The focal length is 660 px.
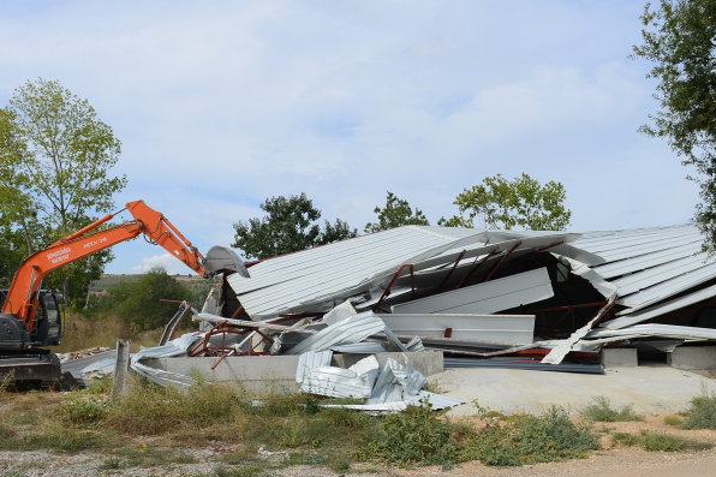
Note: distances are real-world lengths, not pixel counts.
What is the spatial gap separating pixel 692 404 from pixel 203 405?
308 inches

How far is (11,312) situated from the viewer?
48.2ft

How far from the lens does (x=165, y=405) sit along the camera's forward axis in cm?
960

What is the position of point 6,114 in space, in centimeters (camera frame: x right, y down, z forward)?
(-1356, -476, 2593)

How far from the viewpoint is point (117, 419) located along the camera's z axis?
9.36m

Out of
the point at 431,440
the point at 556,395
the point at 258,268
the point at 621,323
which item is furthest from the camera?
the point at 258,268

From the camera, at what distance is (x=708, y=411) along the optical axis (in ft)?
30.0

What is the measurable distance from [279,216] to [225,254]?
2234 cm

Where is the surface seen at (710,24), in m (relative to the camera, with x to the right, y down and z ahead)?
(6.08, -3.68, 11.35)

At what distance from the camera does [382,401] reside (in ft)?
34.3

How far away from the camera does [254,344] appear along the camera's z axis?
561 inches

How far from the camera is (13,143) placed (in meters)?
26.0

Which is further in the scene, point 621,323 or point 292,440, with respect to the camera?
point 621,323

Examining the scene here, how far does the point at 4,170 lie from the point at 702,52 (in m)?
24.4

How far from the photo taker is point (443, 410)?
10172 mm

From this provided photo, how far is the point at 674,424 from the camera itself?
9349 mm

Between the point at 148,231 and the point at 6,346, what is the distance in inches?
150

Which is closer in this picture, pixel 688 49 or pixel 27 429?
pixel 27 429

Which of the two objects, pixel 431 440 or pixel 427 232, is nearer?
pixel 431 440

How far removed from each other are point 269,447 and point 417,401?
300cm

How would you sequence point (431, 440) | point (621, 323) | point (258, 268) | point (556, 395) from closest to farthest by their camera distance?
point (431, 440) → point (556, 395) → point (621, 323) → point (258, 268)

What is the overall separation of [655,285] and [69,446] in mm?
13277

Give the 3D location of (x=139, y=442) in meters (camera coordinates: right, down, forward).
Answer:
(-2.85, 2.67, 8.59)
